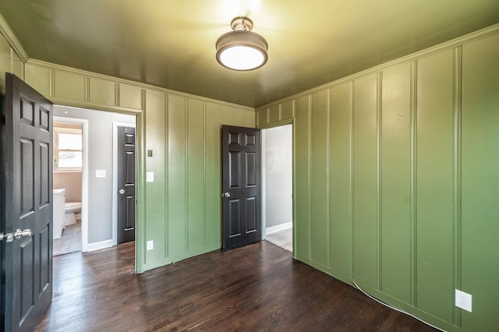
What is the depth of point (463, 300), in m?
1.697
